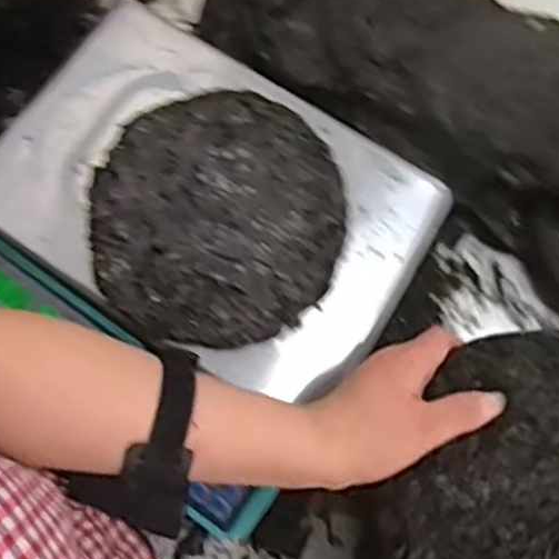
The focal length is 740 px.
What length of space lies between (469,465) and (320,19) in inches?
18.00

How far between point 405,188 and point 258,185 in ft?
0.401

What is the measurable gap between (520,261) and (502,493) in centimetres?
37.0

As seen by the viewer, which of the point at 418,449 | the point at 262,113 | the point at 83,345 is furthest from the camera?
the point at 262,113

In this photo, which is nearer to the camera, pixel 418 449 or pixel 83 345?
pixel 83 345

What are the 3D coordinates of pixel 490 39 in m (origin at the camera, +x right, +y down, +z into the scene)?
(0.212, -0.244, 0.748)

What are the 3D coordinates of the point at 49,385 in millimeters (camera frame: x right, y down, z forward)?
(-121, 53, 393)

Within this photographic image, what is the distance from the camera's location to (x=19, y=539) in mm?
275

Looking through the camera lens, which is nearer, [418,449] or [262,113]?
[418,449]

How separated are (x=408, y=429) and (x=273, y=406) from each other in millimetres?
76

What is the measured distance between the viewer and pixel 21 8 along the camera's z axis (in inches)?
25.63

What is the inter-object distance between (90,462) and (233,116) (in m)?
0.290

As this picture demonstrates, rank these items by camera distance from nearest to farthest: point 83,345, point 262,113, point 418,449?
point 83,345 → point 418,449 → point 262,113

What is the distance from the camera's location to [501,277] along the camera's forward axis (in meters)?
0.786

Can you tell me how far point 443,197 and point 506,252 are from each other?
209 mm

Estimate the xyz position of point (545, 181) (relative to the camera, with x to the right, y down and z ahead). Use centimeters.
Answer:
(23.8, -9.4, 70.9)

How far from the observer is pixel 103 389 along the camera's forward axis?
407 millimetres

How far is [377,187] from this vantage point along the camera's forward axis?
0.612 meters

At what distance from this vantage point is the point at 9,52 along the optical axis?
71.8 centimetres

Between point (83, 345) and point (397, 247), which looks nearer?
point (83, 345)

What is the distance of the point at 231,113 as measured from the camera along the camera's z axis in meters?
0.583

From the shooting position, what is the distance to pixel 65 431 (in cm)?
40.3

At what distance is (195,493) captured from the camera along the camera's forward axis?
0.612 m
